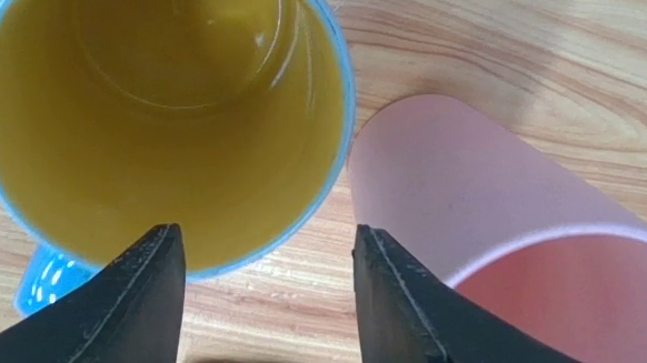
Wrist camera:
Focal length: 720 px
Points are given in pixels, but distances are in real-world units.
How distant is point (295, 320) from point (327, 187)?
~17.4 centimeters
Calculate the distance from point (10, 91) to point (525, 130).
~21.0 centimeters
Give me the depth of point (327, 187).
~16.5 centimeters
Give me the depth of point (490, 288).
~27.0 centimeters
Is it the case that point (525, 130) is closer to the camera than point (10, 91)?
No
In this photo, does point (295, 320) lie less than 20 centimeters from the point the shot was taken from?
No
